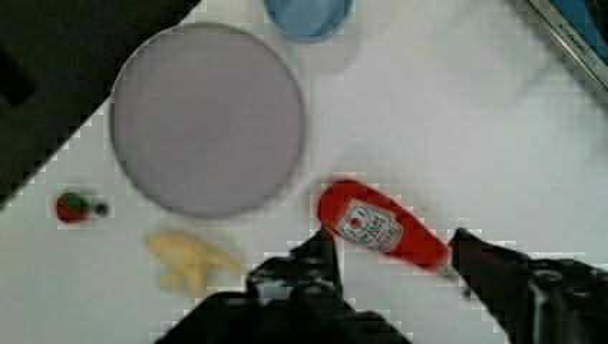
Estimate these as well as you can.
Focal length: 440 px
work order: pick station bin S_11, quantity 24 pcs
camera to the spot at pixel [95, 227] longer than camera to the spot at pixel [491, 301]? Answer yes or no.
Yes

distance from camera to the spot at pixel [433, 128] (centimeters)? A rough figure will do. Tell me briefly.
Somewhere near 59 centimeters.

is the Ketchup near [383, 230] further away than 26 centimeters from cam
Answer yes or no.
Yes

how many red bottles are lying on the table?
there is one red bottle on the table.

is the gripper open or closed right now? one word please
open

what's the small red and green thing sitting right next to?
it's next to a tiny dark round object.

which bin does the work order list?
the work order lists bin S_11.

